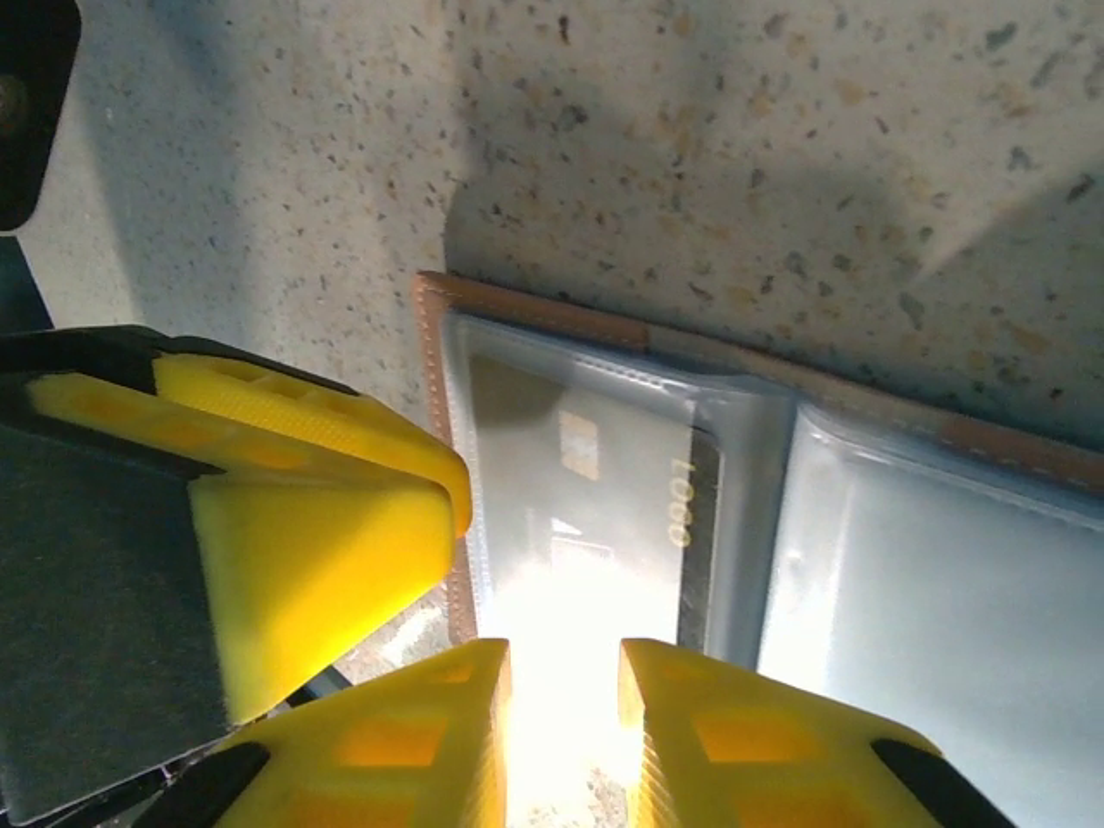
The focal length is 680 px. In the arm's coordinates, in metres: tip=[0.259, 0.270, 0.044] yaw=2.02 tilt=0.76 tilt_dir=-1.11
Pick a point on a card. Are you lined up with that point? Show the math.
Card: pixel (595, 492)
Spot straight below the gripper: (670, 584)
Error right in the image ≈ -0.016 m
Error up in the image ≈ 0.010 m
Image right, in the arm's axes = (cos(yaw), sin(yaw)) = (cos(2.02), sin(2.02)) = (-0.434, 0.901)
Image up, in the arm's axes = (-sin(yaw), cos(yaw)) = (-0.901, -0.434)
Move = error right × image right + error up × image up = -0.016 × (-0.434, 0.901) + 0.010 × (-0.901, -0.434) = (-0.002, -0.019) m
New position = tip + move = (0.259, 0.270) + (-0.002, -0.019) = (0.257, 0.251) m
Length of the move = √((-0.002)² + (-0.019)²) = 0.019 m
Lined up (within 0.02 m)? 0.019 < 0.02, so yes
